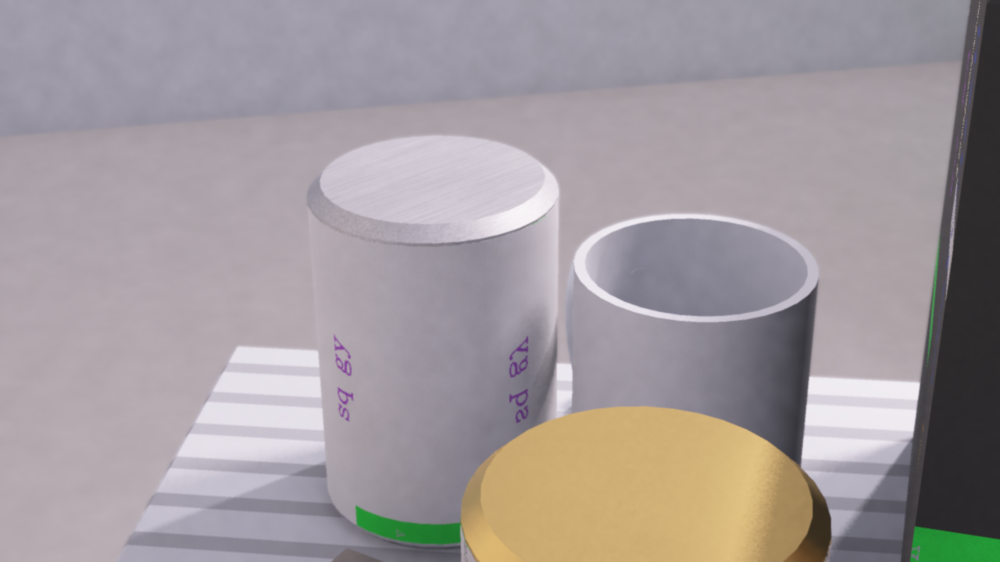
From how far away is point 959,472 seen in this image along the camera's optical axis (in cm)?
33.7

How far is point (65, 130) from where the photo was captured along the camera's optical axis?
10.874 ft

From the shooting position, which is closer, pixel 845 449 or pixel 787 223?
pixel 845 449

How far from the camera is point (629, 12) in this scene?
3.451 m

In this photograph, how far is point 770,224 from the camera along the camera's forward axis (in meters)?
2.861

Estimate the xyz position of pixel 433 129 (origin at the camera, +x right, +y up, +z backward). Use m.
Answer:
(-0.143, 0.323, -3.304)

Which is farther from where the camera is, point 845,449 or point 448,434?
point 845,449

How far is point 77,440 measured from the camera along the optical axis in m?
2.225

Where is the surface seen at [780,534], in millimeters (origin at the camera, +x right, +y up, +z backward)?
(54, -49, -297)

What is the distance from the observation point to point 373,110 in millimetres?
3412

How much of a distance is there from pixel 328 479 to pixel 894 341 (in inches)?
82.19

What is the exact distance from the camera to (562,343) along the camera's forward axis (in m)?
2.466

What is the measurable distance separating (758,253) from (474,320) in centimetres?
8.6

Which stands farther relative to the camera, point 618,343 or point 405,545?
point 405,545

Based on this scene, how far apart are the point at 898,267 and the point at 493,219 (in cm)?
237.4

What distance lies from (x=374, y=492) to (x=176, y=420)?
186.3 centimetres

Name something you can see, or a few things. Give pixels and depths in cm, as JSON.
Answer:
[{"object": "can", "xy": [430, 323], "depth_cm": 43.4}]

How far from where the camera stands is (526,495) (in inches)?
12.16
